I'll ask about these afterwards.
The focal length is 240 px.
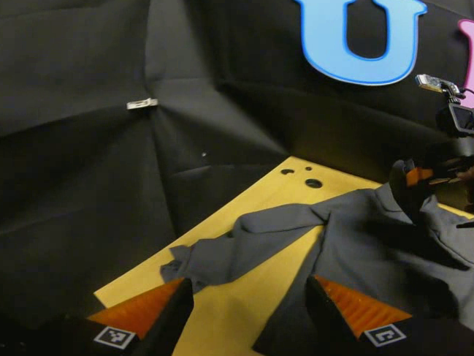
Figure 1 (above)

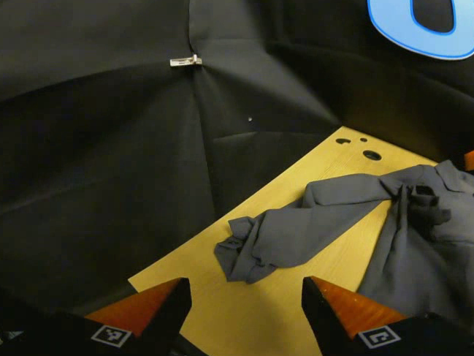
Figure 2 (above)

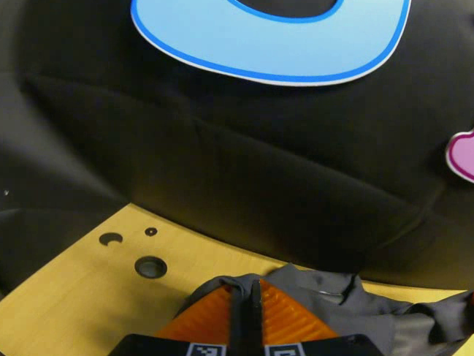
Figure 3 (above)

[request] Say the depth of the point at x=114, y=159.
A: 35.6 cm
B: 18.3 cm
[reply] A
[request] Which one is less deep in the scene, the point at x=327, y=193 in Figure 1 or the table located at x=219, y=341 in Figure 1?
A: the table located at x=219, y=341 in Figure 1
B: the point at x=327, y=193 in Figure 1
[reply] A
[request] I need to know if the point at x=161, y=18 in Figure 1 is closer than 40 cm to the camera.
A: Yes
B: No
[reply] B
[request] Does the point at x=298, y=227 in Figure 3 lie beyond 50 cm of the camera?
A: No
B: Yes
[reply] A
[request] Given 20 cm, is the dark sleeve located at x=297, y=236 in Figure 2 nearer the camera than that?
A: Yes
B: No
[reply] B
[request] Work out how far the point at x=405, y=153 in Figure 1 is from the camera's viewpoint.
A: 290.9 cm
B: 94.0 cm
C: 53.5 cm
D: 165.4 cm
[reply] C
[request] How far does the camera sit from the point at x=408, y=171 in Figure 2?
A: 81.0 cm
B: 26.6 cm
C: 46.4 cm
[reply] C
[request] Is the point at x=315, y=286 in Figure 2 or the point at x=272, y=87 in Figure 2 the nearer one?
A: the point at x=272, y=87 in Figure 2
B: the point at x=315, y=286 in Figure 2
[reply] B
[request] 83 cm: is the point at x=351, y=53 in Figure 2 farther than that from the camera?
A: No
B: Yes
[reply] A
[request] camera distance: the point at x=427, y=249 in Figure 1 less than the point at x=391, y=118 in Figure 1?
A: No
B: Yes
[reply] B
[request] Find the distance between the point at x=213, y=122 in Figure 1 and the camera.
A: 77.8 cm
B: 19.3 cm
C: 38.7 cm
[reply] A
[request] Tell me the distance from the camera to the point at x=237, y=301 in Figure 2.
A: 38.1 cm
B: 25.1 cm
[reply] B
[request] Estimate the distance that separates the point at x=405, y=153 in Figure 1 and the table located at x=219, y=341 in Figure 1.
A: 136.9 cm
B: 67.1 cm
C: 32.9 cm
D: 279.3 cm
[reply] B
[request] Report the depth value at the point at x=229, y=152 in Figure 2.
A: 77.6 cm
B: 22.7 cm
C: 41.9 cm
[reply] A
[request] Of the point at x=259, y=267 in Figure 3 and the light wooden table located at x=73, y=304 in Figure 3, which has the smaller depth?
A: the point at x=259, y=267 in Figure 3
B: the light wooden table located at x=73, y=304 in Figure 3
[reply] B
